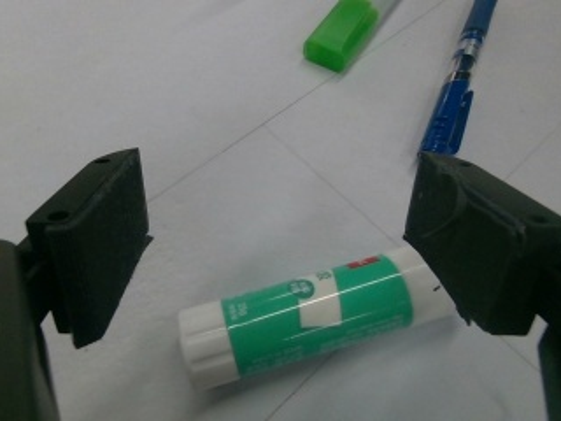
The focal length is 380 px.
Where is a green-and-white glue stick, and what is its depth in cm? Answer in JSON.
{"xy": [251, 332], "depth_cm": 11.2}
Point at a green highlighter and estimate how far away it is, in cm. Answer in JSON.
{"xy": [335, 41], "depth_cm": 18.9}
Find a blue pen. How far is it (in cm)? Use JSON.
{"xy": [444, 132], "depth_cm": 16.6}
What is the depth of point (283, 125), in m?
0.180
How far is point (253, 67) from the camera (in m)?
0.199
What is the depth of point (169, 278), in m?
0.146
